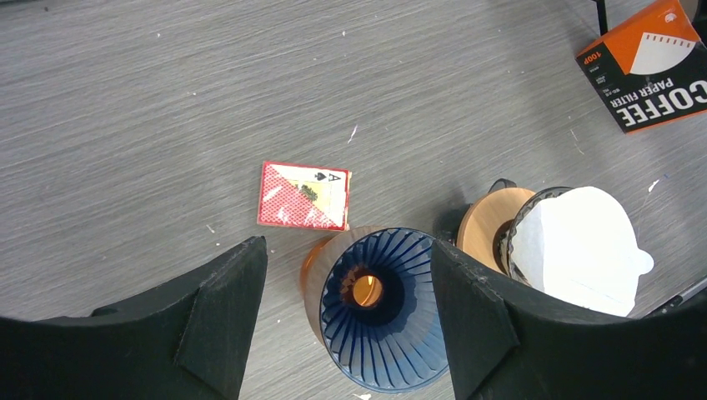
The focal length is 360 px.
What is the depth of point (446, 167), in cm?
44.1
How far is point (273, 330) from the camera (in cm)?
37.5
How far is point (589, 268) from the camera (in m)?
0.26
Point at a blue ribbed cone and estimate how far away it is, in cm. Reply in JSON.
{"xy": [383, 342], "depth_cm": 24.4}
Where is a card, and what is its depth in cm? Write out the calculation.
Position in the image: (303, 189)
Edges: (260, 192), (347, 199)
Apparent size = sqrt((347 - 260)^2 + (199 - 192)^2) = 87 px
Actual size: about 9.1 cm
Distance from the camera = focal length * actual size / apparent size = 360 * 9.1 / 87 = 37.7 cm
